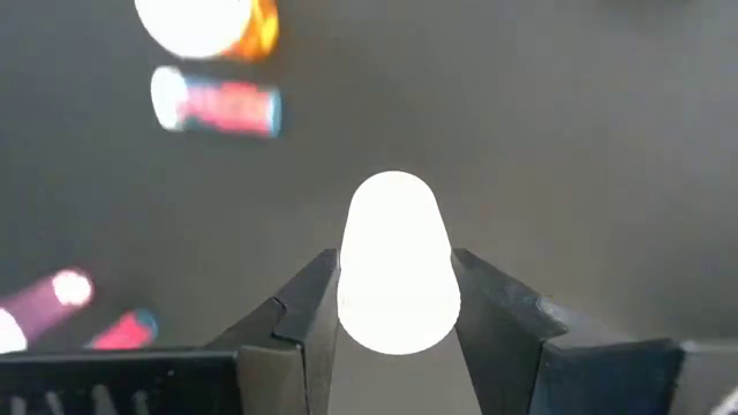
**How far does the camera sit from the white medicine bottle @ (397, 249) (cm)? Tell me briefly.**
Close to 9.6 cm.

**Checking: how far is point (174, 96) from my camera right now (cm)? Tell me briefly.**
Roughly 19.8 cm from the viewpoint.

**depth of point (588, 253) relative to point (162, 377), how much more
I need it in cm. Tell me briefly.**
Approximately 20.1 cm.

**I wonder if point (261, 98) is further away from the camera than point (635, 379). (Y/N)**
Y

**I need to know if point (179, 174) is closer than 10 cm to the camera. (Y/N)**
N

